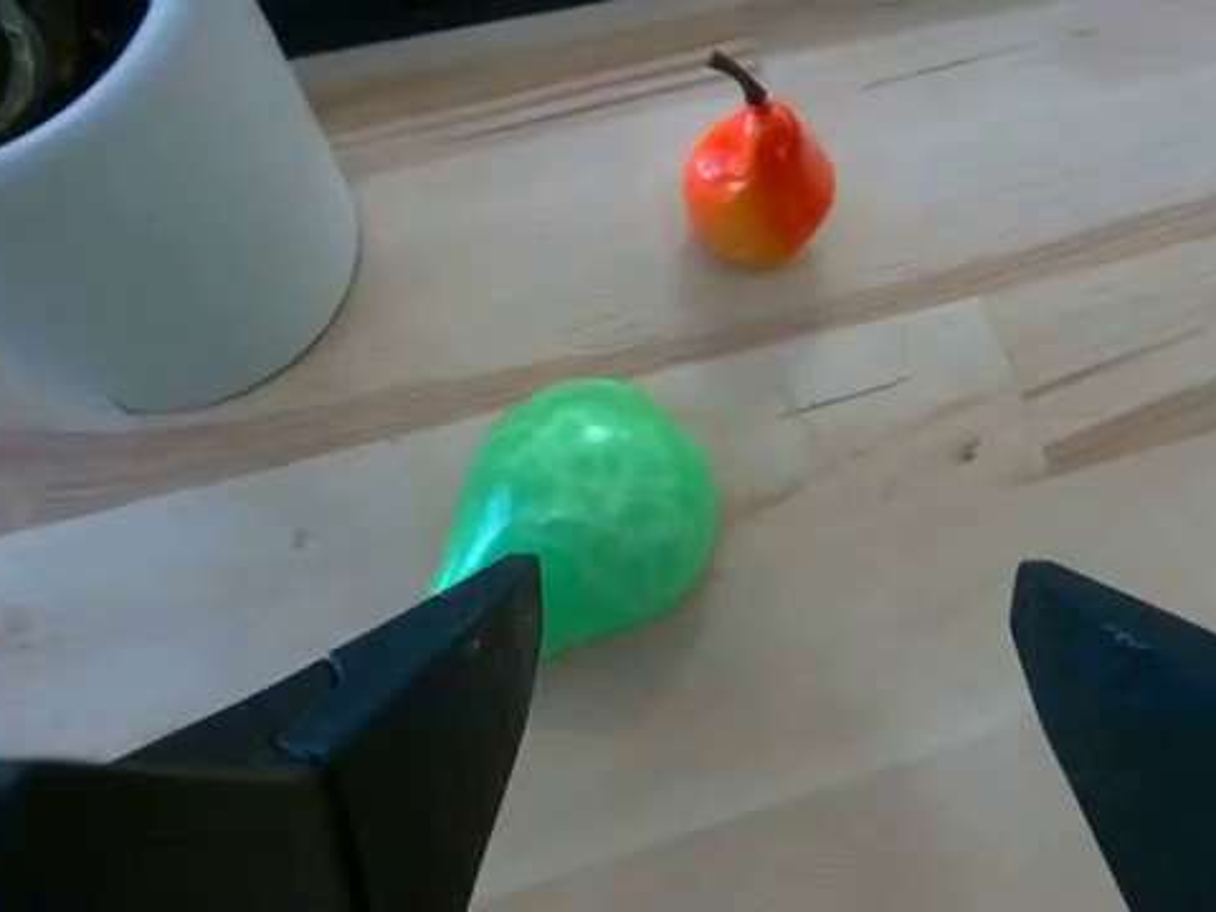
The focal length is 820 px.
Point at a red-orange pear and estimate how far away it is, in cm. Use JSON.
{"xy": [761, 186], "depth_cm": 15.9}
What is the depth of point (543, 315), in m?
0.17
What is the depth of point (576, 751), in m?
0.15
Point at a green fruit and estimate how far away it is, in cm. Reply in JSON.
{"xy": [581, 515], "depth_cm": 14.6}
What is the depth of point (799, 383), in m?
0.17
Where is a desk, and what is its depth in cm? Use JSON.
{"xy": [1199, 302], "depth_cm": 18.8}
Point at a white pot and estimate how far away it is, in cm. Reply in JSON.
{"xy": [125, 216], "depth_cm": 11.4}
